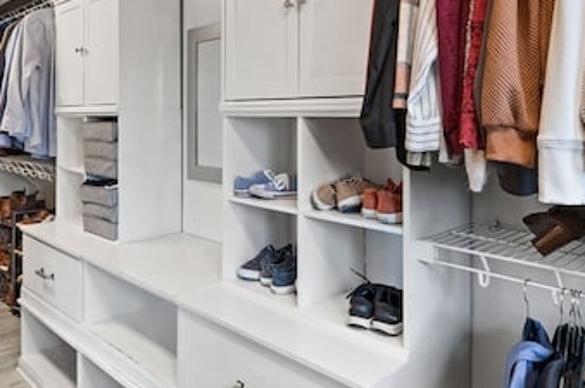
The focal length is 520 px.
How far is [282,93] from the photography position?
1530 mm

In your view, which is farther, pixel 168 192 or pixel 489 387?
pixel 168 192

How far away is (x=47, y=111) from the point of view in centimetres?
283

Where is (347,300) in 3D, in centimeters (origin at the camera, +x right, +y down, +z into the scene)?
(16, 32, 164)

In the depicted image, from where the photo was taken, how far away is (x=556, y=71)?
843 millimetres

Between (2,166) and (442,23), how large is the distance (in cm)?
383

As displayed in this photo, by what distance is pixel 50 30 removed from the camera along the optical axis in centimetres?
278

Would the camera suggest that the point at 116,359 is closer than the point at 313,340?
No

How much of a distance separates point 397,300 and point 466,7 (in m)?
0.79

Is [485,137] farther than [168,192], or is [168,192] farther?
[168,192]

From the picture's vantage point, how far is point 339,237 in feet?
5.47

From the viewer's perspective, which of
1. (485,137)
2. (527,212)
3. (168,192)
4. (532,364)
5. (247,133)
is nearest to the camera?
(485,137)

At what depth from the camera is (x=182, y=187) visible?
2631 millimetres

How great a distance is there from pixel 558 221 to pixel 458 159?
24cm

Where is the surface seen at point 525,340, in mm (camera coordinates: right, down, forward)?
(544, 336, 1293)

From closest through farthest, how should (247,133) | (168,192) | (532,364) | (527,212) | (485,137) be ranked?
(485,137), (532,364), (527,212), (247,133), (168,192)

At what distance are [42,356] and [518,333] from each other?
95.4 inches

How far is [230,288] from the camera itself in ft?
5.85

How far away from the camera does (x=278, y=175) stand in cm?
183

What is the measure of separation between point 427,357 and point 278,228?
769 mm

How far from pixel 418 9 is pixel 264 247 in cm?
110

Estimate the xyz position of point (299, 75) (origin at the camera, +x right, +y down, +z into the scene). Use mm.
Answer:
(19, -345, 1474)

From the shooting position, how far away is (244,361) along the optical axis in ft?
4.91
